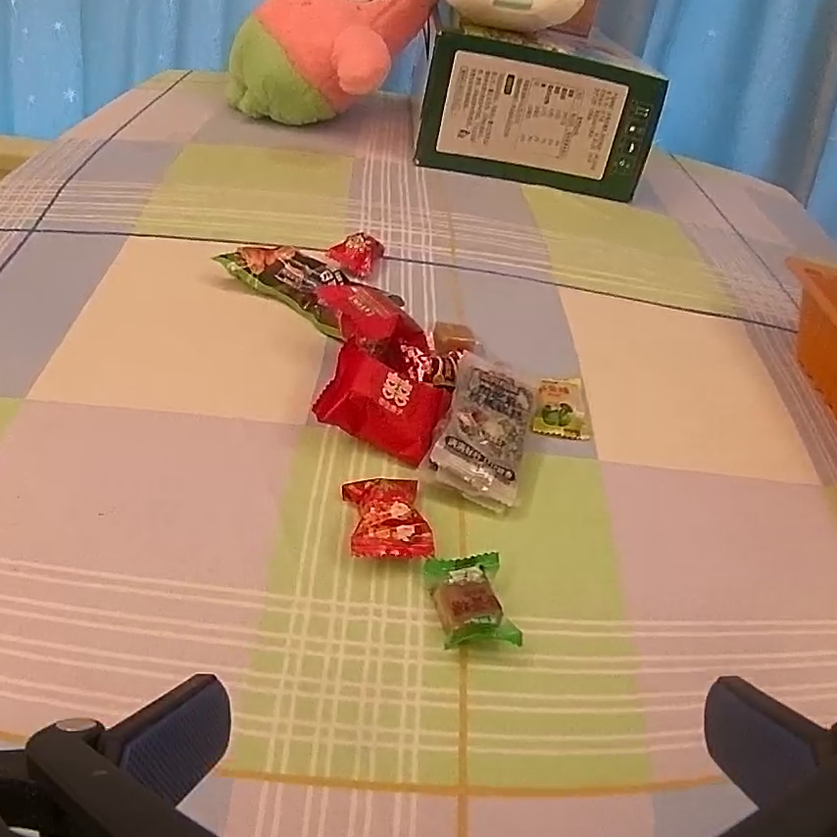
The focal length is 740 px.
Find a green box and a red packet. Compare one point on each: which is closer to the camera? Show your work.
Green box: at (549, 107), depth ~ 56.0 cm
Red packet: at (391, 413), depth ~ 33.0 cm
Compare the depths: 33.0 < 56.0
Closer to the camera: red packet
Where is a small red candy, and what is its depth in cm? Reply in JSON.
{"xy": [391, 527], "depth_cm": 29.5}
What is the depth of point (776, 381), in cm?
47.3
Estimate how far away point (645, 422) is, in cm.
40.4
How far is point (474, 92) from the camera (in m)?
0.548
